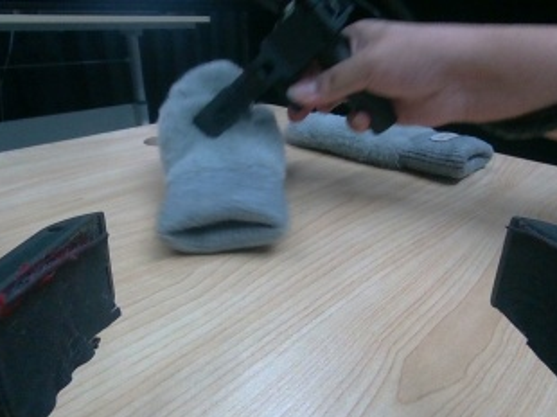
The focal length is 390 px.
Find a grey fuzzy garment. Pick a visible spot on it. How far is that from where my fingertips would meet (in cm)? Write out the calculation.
Where the fingertips would meet: pixel (299, 241), depth: about 11.4 cm
Grey fuzzy garment: pixel (415, 148), depth: about 37.3 cm
Forward = object depth - fingertip depth = 37.3 - 11.4 = 25.9 cm
Right of the fingertips: about 13.4 cm
Down from the fingertips: about -7.2 cm
Total distance = sqrt(forward^2 + right^2 + down^2) = sqrt(25.9^2 + 13.4^2 + (-7.2)^2) = 30.0 cm
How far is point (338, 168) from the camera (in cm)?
39.7
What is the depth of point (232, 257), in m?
0.25
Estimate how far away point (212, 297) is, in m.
0.21
